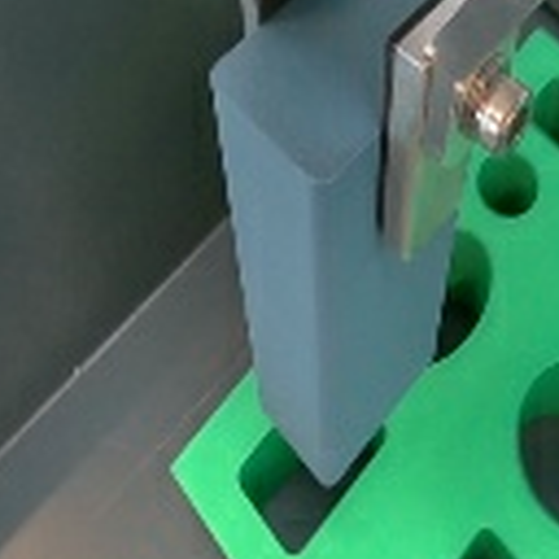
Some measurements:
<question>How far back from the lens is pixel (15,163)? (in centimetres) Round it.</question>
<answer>The camera is 29 cm from pixel (15,163).</answer>
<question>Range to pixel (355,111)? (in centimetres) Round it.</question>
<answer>About 12 cm from the camera.</answer>
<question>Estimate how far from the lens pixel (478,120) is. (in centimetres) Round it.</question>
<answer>10 cm.</answer>
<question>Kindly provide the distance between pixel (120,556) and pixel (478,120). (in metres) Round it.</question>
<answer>Best guess: 0.26 m.</answer>
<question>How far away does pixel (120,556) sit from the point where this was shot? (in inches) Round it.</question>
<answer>Around 12 in.</answer>
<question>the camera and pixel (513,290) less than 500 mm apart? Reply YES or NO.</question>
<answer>YES</answer>
